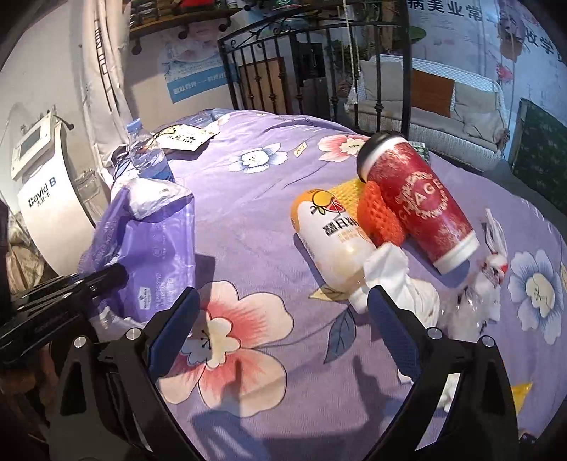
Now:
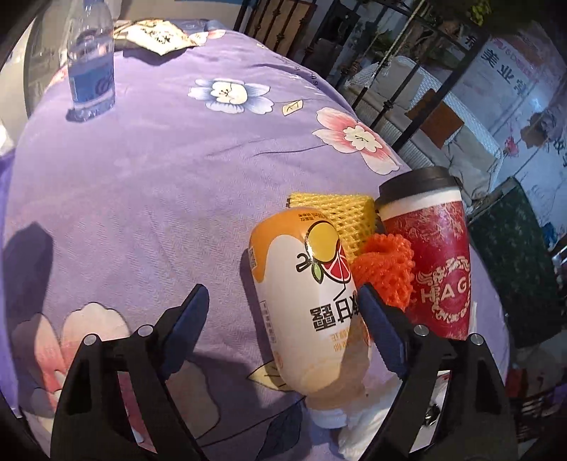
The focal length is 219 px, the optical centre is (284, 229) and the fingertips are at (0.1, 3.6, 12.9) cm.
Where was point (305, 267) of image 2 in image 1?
[315, 211]
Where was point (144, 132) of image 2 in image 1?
[211, 199]
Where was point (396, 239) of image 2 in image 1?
[368, 185]
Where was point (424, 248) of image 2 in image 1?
[388, 181]
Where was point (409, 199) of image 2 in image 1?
[367, 160]
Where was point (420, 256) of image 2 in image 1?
[389, 187]
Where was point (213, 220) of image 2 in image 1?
[271, 224]
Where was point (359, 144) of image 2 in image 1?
[352, 150]
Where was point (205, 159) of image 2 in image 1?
[255, 200]
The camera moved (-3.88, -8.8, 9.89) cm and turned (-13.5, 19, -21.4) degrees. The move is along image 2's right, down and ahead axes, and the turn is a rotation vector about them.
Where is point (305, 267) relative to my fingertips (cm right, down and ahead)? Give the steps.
Same point in image 1: (315, 211)
Lens distortion: small
With the camera's turn undone = (315, 211) rotated by (13.5, -19, 21.4) degrees = (258, 157)
Disparity in y = 157 - 267 = -110 px
Pixels from centre = 157 - 229 = -72 px
Depth = (focal length * move down - pixels from centre * move ahead) / disparity = (219 * (-8.8) - (-72) * 9.89) / (-110) = (-1927.2 - (-712.08)) / (-110) = -1215.12 / (-110) = 11.0 cm
Right of the camera = (x - centre x) * depth / focal length = (305 - 284) * 11.0 / 219 = 1.1 cm
Down from the camera = (y - centre y) * depth / focal length = (267 - 229) * 11.0 / 219 = 1.9 cm
From the fingertips = (right, down, depth) - fingertips = (1.1, 1.9, 11.0) - (0.1, 3.6, 12.9) = (1.0, -1.7, -1.9) cm
Between the fingers? no
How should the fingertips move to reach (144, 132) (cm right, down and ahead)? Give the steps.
Same point in image 1: (211, 199)
Lens distortion: too large to triangulate
Estimated depth: about 19.0 cm
Right of the camera: about -15.6 cm
Down from the camera: about -10.8 cm
From the fingertips = (right, down, depth) - fingertips = (-15.6, -10.8, 19.0) - (0.1, 3.6, 12.9) = (-15.7, -14.4, 6.1) cm
Between the fingers? no
